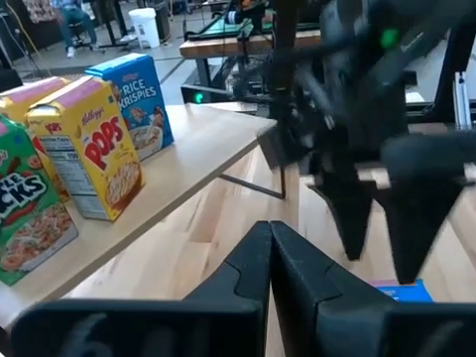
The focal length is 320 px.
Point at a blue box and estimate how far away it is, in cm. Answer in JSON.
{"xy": [127, 70], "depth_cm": 37.5}
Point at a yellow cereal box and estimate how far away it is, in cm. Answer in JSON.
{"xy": [76, 123], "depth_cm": 28.0}
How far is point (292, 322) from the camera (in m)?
0.077
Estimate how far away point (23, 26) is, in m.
4.499
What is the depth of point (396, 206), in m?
0.196
